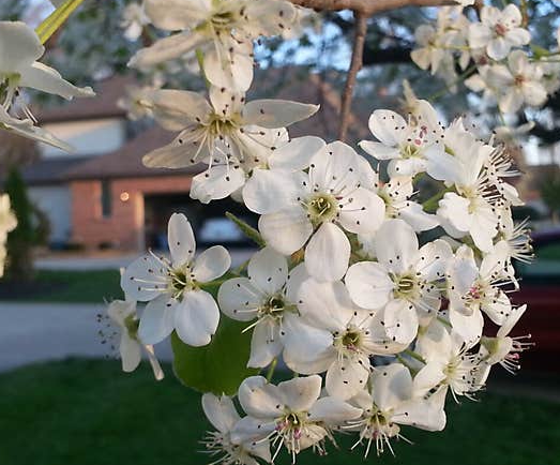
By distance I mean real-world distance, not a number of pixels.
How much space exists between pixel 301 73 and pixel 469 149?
4.12 m

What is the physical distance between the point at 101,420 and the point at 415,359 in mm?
4784

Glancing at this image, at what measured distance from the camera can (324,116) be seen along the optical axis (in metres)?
5.26

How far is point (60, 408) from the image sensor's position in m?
5.85

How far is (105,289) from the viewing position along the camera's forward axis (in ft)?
46.5

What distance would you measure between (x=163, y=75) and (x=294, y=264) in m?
2.90

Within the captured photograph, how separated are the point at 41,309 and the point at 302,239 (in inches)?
473

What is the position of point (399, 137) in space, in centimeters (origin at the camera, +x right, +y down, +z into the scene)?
(18, -14, 111)

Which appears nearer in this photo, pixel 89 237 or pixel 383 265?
pixel 383 265

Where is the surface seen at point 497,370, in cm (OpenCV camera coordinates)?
(177, 112, 610)

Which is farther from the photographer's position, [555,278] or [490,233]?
[555,278]

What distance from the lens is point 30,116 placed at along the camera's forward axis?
88 centimetres

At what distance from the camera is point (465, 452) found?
4.63m

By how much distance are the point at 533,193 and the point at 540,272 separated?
88 centimetres

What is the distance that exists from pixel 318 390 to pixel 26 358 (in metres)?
7.79

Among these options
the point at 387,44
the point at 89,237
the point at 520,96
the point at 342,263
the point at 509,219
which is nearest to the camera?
the point at 342,263

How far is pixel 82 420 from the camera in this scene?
5.46 metres

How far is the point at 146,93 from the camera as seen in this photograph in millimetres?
876

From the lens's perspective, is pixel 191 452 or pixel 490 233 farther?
pixel 191 452

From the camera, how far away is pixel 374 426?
37.9 inches

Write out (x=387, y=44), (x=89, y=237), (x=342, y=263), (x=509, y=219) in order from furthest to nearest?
(x=89, y=237)
(x=387, y=44)
(x=509, y=219)
(x=342, y=263)

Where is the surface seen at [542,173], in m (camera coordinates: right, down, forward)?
(2.12, -0.48, 6.07)

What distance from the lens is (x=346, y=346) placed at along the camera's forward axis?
891 mm
